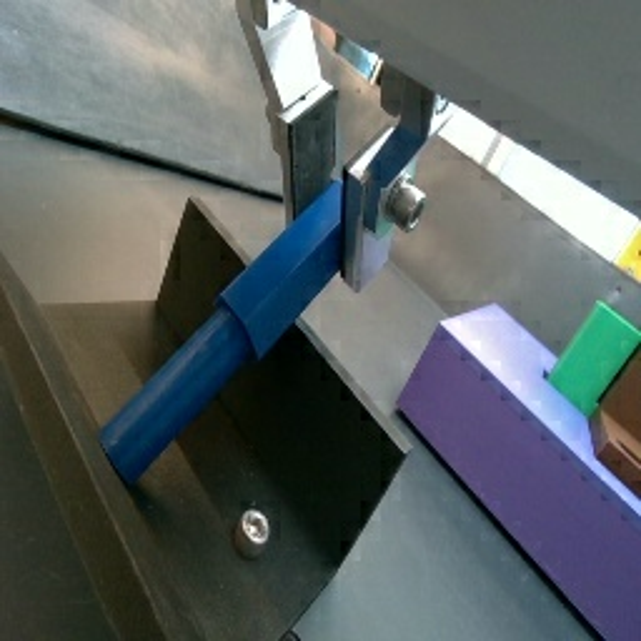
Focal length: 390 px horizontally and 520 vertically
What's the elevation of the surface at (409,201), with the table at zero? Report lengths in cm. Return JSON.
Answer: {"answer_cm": 9.6}
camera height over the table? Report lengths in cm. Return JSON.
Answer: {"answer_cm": 10.3}
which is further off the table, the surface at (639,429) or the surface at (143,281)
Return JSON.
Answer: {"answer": "surface at (639,429)"}
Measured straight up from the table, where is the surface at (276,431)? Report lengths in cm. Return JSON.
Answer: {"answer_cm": 1.8}
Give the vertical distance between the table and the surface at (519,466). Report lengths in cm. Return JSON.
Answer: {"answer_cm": 3.1}
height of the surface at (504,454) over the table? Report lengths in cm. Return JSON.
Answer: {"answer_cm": 3.0}
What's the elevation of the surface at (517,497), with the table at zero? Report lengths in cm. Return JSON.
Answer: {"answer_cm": 2.0}
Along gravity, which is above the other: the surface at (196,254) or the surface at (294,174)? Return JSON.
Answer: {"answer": "surface at (294,174)"}
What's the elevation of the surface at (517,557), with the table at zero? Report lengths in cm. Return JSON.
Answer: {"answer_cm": 0.0}
